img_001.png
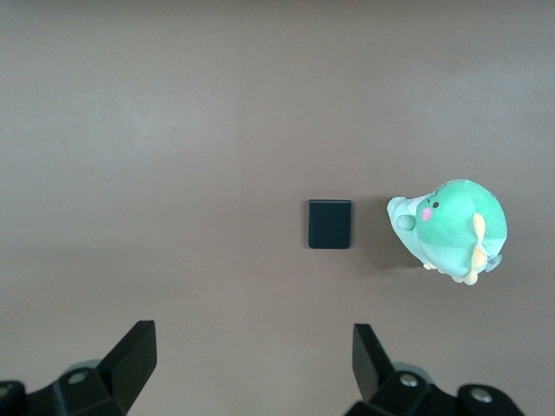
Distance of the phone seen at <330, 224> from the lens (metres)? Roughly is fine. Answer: 0.57 meters.
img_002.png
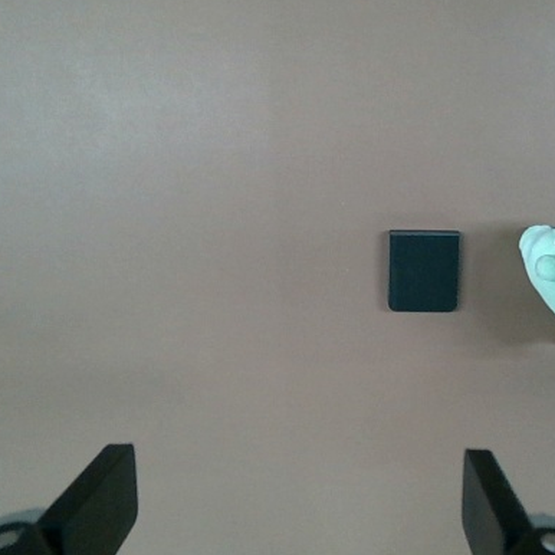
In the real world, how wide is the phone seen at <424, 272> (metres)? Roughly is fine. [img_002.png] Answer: Around 0.07 meters, I'd say.
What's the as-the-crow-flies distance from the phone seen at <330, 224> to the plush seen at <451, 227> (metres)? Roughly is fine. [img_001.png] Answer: About 0.21 meters.
